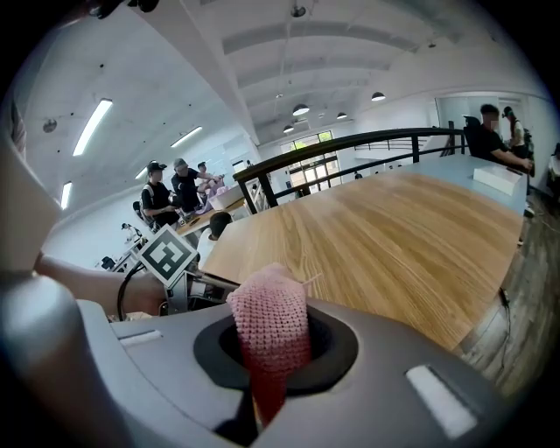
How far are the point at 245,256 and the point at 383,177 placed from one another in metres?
0.846

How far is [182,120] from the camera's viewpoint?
3084 mm

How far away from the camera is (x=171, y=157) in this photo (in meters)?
4.001

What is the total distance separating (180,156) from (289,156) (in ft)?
18.508

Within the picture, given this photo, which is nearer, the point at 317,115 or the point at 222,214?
the point at 222,214

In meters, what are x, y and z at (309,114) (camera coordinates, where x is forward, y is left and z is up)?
(4.996, -1.405, 5.298)

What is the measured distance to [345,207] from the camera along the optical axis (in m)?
0.494

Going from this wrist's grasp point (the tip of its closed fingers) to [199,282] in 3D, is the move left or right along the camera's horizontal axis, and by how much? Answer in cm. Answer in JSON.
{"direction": "left", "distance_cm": 11.6}

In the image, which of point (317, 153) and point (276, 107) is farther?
point (276, 107)

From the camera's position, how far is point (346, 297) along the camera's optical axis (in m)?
0.215

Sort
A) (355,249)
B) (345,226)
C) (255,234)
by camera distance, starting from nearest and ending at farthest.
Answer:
(355,249), (345,226), (255,234)

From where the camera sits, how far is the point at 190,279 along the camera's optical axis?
6.75 inches

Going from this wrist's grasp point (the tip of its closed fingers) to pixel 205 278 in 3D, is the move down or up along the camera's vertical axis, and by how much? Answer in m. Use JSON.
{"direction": "down", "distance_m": 0.028}

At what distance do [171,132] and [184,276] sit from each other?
19.325 ft

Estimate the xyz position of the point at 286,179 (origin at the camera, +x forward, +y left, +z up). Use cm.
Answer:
(651.3, -37.3, 242.9)

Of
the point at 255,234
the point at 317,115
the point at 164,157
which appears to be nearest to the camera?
the point at 255,234

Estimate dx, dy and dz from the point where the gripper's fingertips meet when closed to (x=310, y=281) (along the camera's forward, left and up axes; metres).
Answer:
(0.162, -0.073, -0.063)

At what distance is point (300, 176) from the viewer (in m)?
6.560

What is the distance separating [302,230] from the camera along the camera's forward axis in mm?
464

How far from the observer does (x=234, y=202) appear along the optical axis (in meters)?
1.305

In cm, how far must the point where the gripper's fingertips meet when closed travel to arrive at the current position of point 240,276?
29.9

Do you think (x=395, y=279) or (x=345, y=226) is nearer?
(x=395, y=279)

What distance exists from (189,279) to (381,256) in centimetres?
38.0

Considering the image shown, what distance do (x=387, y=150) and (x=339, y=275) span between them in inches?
287.19

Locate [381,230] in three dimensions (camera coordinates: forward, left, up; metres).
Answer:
(0.320, -0.290, -0.009)

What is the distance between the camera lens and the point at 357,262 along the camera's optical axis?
27.3 cm

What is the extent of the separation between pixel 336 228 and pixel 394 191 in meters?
0.370
